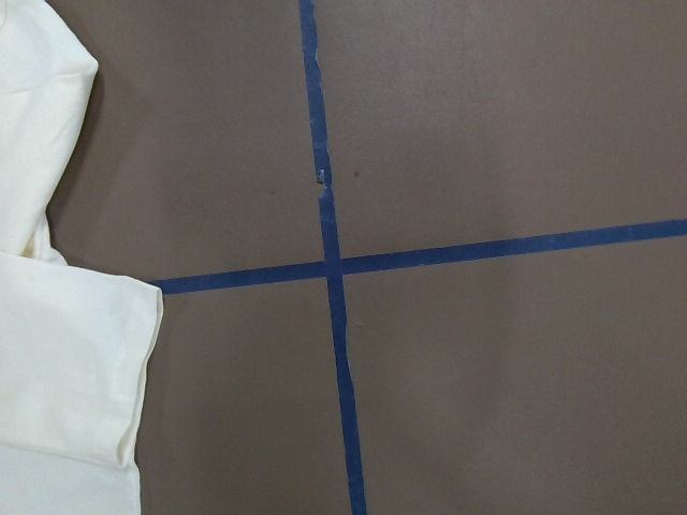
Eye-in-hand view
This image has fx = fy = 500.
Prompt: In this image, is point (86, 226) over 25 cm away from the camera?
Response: Yep

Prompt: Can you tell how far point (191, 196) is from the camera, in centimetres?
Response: 32.1 cm

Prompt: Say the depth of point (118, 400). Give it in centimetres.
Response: 31.7 cm

